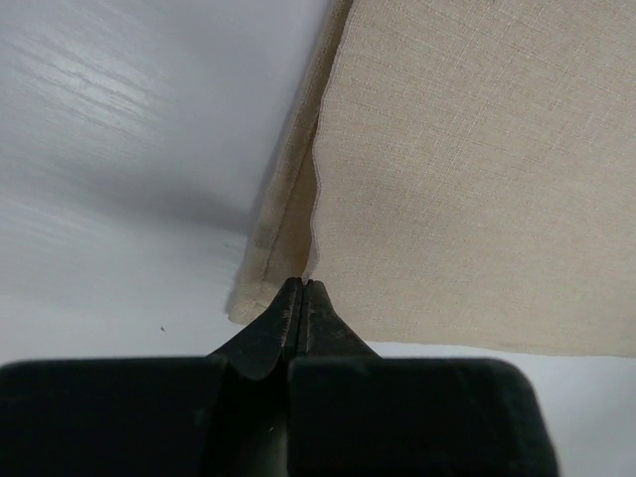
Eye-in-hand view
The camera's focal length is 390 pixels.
Q1. From where this photo was taken, how far away is pixel (x=75, y=209) (inches)? Answer in JSON.
A1. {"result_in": 5.4}

Q2. does pixel (x=138, y=248) sit further than 11 inches away from the lens
Answer in JSON.
A2. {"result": false}

Q3. Depth reading at pixel (x=393, y=69) (inches)? Answer in JSON.
A3. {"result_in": 5.3}

Q4. Between pixel (x=397, y=83) and pixel (x=429, y=166), which is at greater depth? Answer in JSON.
A4. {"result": "pixel (x=429, y=166)"}

Q5. Tell me the distance from the viewpoint to pixel (x=48, y=297). In inches, please. Answer in JSON.
A5. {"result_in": 6.1}

Q6. Estimate the camera's range to pixel (x=500, y=18). In inches, please. Answer in JSON.
A6. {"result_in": 5.2}

Q7. How far apart are pixel (x=429, y=166) and pixel (x=500, y=18) in real space, point to point (inches)? Answer in JSON.
A7. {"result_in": 2.2}

